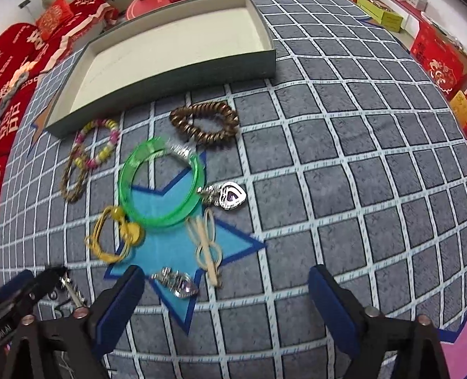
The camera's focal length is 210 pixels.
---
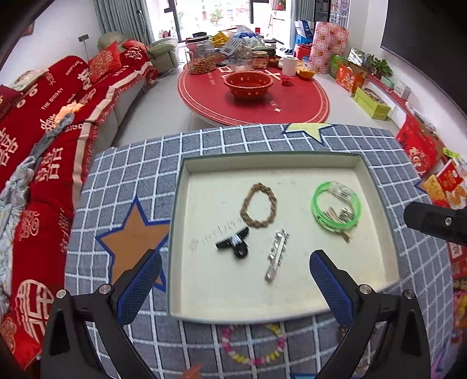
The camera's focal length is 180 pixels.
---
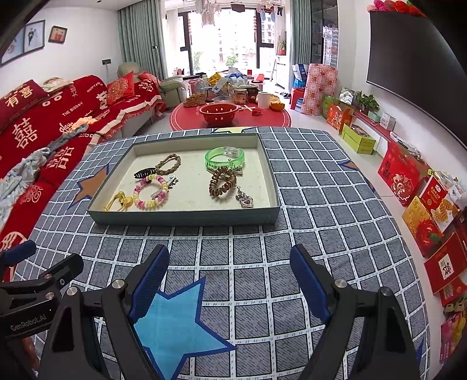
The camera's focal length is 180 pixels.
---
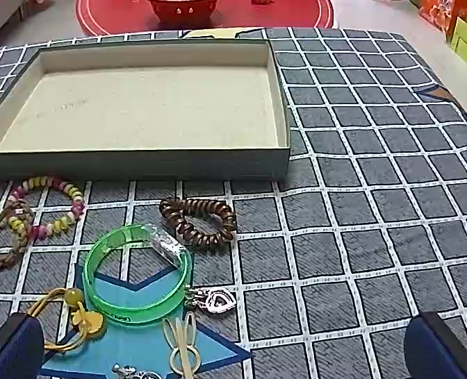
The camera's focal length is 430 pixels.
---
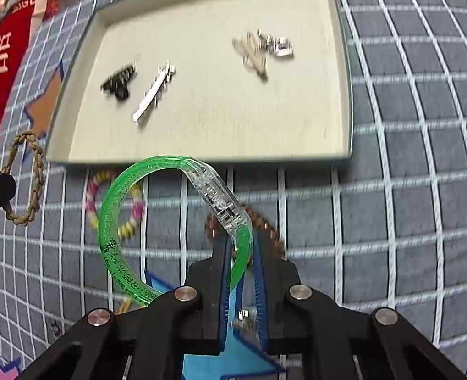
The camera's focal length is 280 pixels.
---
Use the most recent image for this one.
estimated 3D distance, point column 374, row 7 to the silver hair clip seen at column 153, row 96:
23.3 cm
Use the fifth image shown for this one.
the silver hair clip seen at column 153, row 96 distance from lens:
24.6 cm
